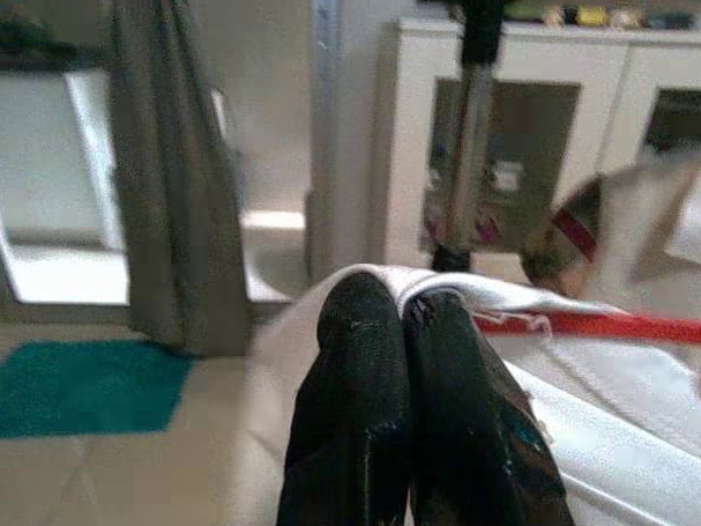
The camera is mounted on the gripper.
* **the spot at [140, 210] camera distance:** 105 centimeters.
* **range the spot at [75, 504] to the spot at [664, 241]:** 104 centimeters.
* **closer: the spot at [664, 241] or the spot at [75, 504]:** The spot at [664, 241].
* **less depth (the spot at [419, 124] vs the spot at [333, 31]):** The spot at [419, 124].
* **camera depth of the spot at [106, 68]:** 93 centimeters.
